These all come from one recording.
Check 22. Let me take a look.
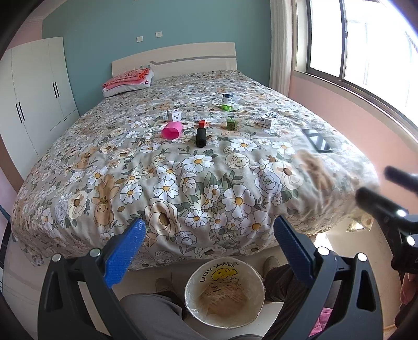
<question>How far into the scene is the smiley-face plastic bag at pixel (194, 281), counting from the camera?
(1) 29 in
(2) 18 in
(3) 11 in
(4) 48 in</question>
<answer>(2) 18 in</answer>
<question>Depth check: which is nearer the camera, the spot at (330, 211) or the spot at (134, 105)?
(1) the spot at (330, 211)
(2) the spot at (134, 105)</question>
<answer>(1) the spot at (330, 211)</answer>
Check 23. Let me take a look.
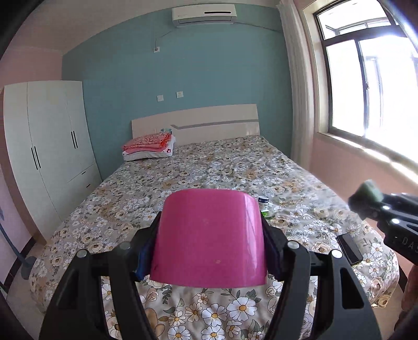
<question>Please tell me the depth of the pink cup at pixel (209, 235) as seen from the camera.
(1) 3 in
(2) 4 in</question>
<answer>(1) 3 in</answer>
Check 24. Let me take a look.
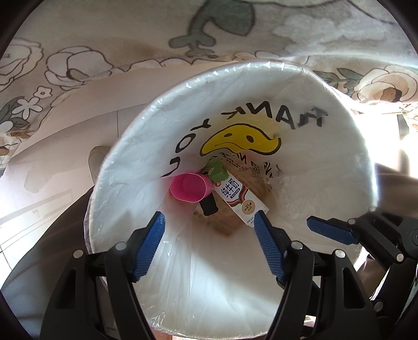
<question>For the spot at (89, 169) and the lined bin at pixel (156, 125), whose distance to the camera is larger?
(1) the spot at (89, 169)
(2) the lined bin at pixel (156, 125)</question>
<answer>(1) the spot at (89, 169)</answer>
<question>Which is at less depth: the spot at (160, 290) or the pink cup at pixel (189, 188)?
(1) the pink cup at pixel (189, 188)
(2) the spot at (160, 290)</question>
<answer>(2) the spot at (160, 290)</answer>
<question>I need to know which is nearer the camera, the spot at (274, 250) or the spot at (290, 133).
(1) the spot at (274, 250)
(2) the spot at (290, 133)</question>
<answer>(1) the spot at (274, 250)</answer>
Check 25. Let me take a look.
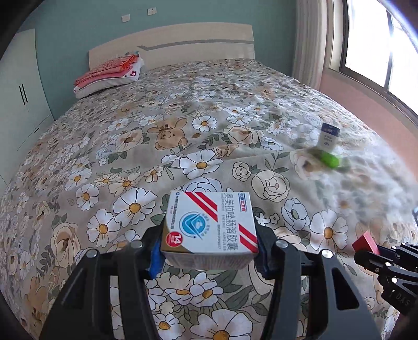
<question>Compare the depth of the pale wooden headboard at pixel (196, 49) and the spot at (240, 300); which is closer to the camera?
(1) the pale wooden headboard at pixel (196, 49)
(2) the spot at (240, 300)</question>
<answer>(2) the spot at (240, 300)</answer>
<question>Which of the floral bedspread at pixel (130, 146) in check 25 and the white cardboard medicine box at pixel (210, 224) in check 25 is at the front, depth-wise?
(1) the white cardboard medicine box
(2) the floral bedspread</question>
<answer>(1) the white cardboard medicine box</answer>
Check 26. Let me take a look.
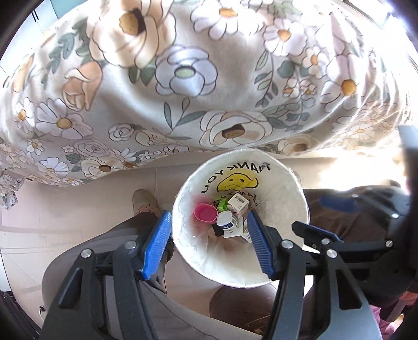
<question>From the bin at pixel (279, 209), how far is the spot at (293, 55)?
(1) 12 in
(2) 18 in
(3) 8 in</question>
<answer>(1) 12 in</answer>
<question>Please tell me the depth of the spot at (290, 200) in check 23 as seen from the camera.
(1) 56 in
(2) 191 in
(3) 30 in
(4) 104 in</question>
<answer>(3) 30 in</answer>
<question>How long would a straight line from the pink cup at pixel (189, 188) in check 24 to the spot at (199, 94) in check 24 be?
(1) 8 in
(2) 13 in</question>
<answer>(1) 8 in</answer>
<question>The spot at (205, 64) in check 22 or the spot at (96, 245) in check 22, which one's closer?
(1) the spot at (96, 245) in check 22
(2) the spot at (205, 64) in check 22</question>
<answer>(1) the spot at (96, 245) in check 22</answer>
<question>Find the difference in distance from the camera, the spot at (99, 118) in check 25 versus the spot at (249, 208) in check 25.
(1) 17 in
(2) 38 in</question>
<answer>(1) 17 in</answer>
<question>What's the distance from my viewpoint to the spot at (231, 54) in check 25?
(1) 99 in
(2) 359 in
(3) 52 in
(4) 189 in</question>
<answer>(3) 52 in</answer>
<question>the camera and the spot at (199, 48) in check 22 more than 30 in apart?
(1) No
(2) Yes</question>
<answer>(2) Yes</answer>
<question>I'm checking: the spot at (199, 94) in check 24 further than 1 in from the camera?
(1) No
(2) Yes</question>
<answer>(2) Yes</answer>
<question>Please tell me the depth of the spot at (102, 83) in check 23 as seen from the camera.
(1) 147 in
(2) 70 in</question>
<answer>(2) 70 in</answer>
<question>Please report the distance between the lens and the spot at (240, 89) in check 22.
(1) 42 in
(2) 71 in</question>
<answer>(1) 42 in</answer>
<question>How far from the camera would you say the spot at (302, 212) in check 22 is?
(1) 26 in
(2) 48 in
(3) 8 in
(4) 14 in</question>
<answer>(4) 14 in</answer>
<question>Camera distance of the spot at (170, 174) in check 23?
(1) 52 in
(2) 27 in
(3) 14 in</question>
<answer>(1) 52 in</answer>
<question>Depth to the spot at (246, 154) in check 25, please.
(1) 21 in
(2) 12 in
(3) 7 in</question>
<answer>(2) 12 in</answer>
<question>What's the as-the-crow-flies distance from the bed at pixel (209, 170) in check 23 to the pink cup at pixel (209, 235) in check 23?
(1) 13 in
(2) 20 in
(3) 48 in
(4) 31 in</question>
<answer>(3) 48 in</answer>
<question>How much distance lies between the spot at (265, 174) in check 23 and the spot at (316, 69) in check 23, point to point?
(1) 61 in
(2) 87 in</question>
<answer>(1) 61 in</answer>
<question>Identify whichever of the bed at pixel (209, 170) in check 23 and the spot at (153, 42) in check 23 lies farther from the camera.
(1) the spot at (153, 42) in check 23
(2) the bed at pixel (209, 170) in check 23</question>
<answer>(1) the spot at (153, 42) in check 23</answer>
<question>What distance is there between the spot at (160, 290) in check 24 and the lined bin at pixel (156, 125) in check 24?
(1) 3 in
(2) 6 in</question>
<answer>(2) 6 in</answer>
